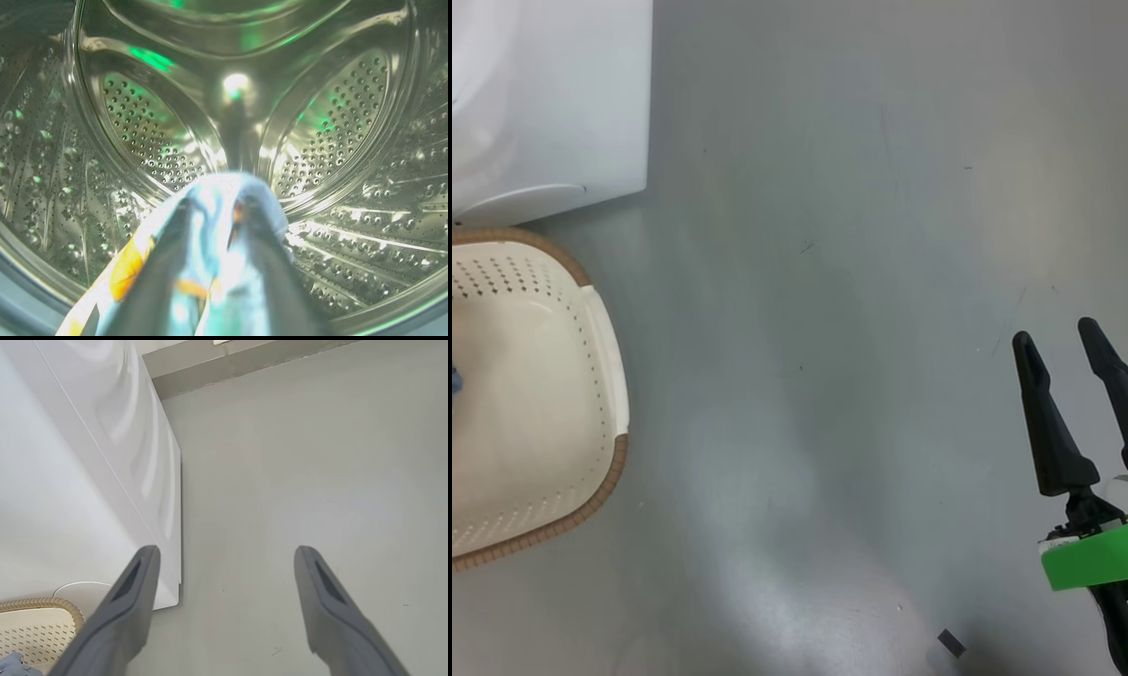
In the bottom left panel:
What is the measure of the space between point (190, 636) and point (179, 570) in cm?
10.0

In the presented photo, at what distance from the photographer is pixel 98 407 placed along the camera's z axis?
375 millimetres

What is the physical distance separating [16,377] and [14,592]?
299 millimetres

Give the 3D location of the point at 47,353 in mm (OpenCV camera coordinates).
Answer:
(-155, -136, 290)

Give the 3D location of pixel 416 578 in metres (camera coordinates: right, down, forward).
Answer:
(0.250, 0.093, 0.450)

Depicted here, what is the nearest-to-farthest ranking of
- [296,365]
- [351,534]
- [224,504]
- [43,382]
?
[43,382]
[351,534]
[224,504]
[296,365]

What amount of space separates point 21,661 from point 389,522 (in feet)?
1.845

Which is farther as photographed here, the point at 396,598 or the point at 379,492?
the point at 379,492

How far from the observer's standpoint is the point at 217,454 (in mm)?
764

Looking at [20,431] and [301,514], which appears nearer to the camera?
[20,431]

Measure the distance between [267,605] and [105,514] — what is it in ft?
0.840

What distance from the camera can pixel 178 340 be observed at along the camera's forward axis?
41.61 inches

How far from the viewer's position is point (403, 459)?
0.603 meters

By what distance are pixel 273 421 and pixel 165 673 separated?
579 mm

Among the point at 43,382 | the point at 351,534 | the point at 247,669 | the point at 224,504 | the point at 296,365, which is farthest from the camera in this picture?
the point at 296,365

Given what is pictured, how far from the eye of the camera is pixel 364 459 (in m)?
0.629

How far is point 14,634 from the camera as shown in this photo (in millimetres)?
458

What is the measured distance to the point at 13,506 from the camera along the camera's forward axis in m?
0.335

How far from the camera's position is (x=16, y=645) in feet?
1.553

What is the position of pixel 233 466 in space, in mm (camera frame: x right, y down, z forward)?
(19, -87, 720)

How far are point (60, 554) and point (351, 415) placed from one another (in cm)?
62.7

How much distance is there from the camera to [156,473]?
53.9cm

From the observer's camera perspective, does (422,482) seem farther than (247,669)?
Yes
